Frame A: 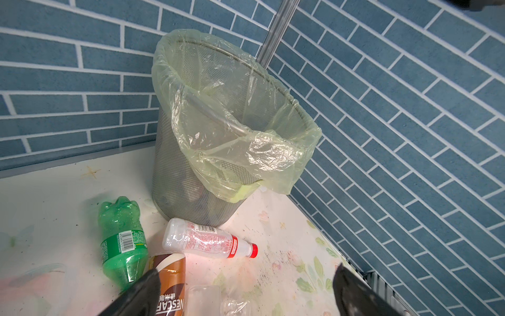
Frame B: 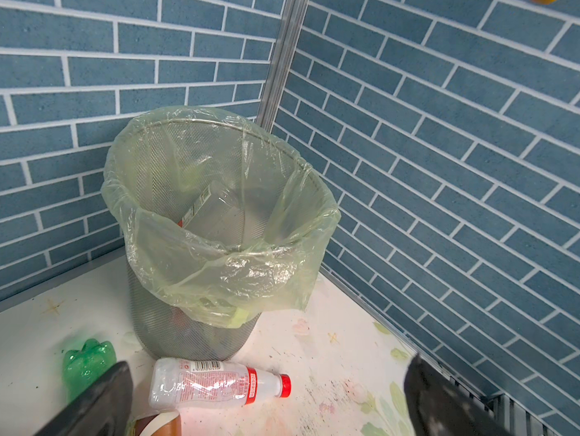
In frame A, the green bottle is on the left.
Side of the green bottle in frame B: left.
